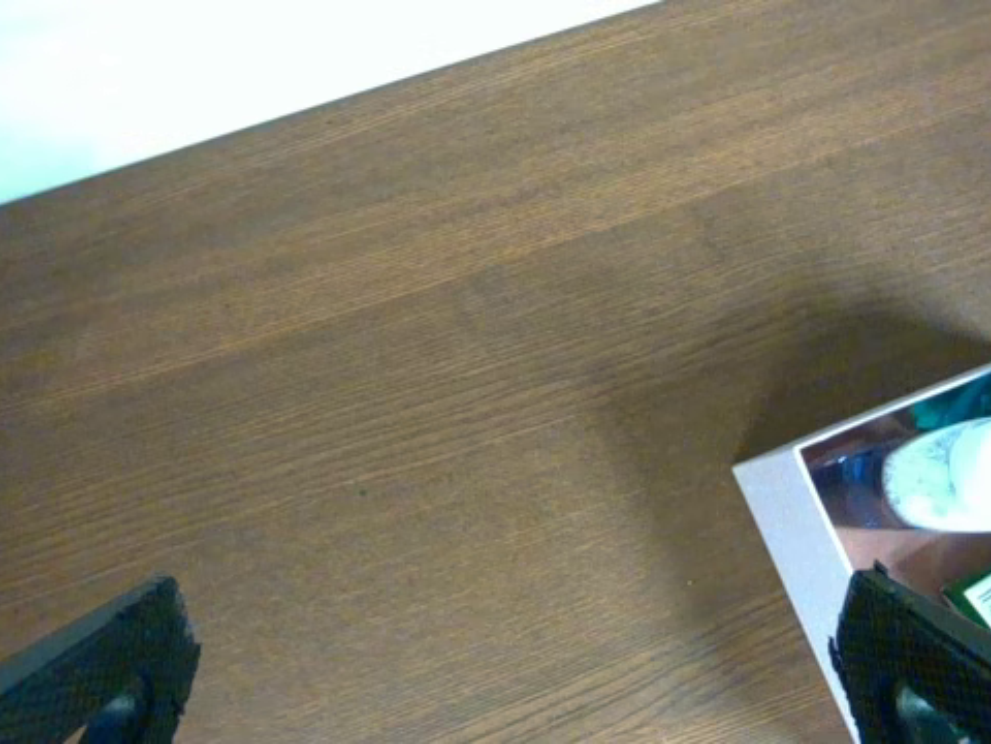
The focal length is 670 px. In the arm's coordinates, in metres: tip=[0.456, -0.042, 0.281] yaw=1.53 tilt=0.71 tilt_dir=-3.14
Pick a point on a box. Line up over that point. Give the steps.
Box: at (818, 548)
Spot straight below the gripper: (537, 566)
Error right in the image ≈ 0.130 m
Error up in the image ≈ 0.010 m
Image right, in the arm's axes = (cos(yaw), sin(yaw)) = (cos(1.53), sin(1.53)) = (0.041, 0.999)
Image up, in the arm's axes = (-sin(yaw), cos(yaw)) = (-0.999, 0.041)
Move = error right · image right + error up · image up = 0.130 · (0.041, 0.999) + 0.010 · (-0.999, 0.041) = (-0.005, 0.130) m
New position = tip + move = (0.456, -0.042) + (-0.005, 0.130) = (0.451, 0.088) m
Distance to move = √((-0.005)² + 0.130²) = 0.130 m
Lined up before moving (within 0.02 m)? 0.130 ≥ 0.02, so no
